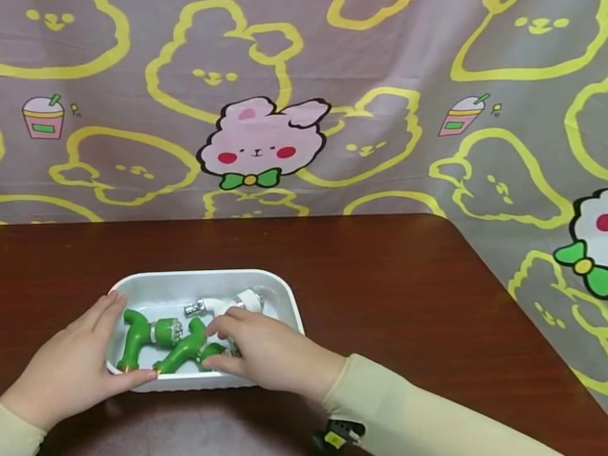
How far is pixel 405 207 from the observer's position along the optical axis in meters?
0.894

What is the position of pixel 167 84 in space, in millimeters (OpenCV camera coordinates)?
(-174, -206, 528)

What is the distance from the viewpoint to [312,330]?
644 mm

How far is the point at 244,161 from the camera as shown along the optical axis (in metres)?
0.667

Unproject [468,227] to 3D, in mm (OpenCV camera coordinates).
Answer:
(276, -4, 844)

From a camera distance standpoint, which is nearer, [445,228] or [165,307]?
[165,307]

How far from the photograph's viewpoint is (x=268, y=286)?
63.4 cm

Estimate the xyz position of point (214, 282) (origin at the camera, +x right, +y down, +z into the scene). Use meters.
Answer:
(-0.131, 0.089, 0.635)

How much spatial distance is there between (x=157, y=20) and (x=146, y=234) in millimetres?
400

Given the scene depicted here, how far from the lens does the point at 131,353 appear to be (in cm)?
53.2

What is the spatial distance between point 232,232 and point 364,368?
0.396 m

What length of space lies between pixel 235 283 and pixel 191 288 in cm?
6.5

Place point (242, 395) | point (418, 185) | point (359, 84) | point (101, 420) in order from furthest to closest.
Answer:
point (418, 185) > point (359, 84) > point (242, 395) > point (101, 420)

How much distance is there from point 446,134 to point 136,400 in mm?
627

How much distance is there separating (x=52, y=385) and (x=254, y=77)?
456mm

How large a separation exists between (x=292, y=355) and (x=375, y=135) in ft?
1.279

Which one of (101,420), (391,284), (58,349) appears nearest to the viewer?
(58,349)

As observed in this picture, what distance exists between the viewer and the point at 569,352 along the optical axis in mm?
676

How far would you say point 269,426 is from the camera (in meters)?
0.534

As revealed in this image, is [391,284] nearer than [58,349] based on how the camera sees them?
No

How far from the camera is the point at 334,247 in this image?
0.789 m

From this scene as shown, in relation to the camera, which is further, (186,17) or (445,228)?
(445,228)

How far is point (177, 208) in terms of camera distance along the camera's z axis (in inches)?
28.74
